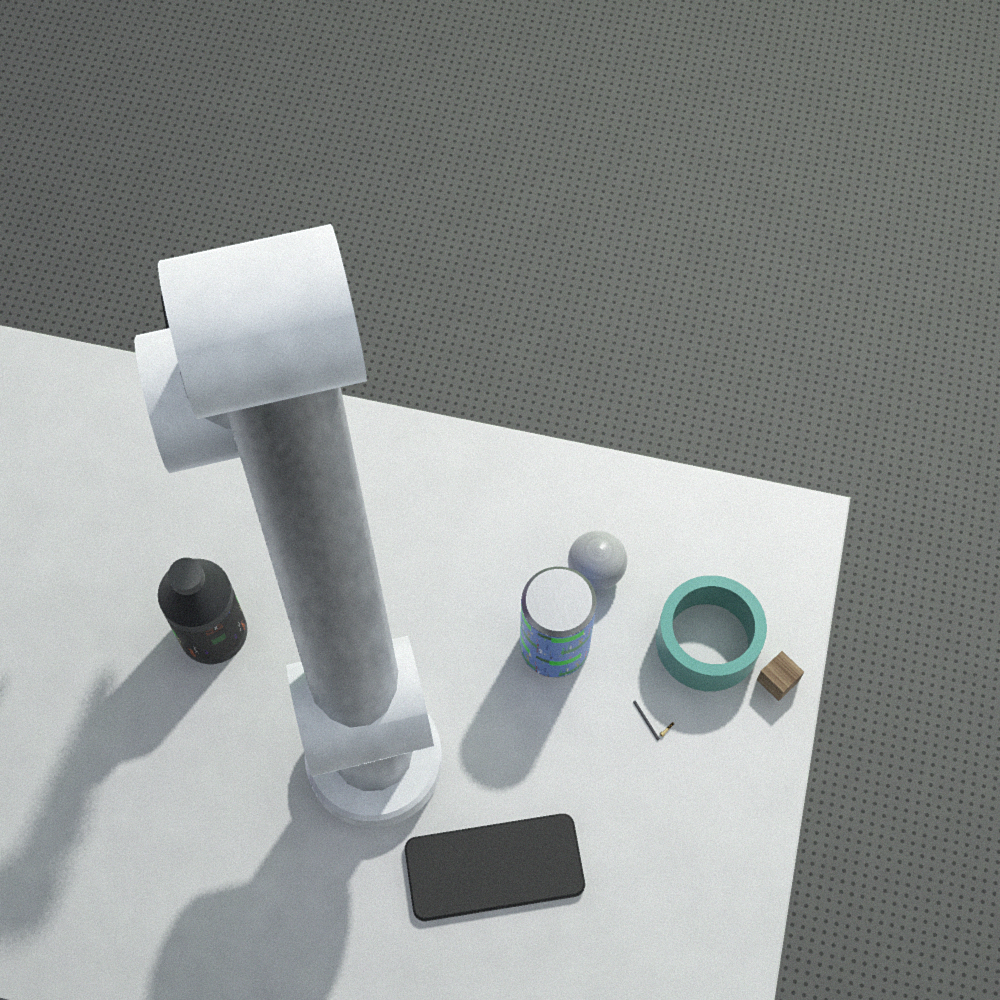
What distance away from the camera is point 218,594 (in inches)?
56.23

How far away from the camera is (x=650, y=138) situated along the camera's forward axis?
110.40 inches

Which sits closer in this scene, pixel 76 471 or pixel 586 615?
pixel 586 615

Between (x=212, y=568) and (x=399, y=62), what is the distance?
1659mm

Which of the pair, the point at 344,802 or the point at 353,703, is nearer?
the point at 353,703

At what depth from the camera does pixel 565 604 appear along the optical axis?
141.8cm

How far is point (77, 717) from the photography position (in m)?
1.50

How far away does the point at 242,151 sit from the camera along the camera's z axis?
279.3 centimetres

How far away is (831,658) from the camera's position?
2419 millimetres

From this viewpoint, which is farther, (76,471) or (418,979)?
(76,471)

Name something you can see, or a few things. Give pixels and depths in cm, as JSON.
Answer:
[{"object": "phone", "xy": [494, 867], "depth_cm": 143.8}, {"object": "can", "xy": [557, 621], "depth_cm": 141.2}]

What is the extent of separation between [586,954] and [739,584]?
361 millimetres

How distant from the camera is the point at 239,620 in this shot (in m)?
1.49

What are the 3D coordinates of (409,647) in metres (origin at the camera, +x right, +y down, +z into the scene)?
(-0.073, 0.119, 1.305)

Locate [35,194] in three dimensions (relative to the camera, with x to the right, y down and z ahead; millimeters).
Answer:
(-788, -518, 2756)

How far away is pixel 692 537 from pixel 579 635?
0.21 m

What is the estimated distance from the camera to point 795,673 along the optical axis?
58.68 inches

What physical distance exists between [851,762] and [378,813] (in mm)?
1116
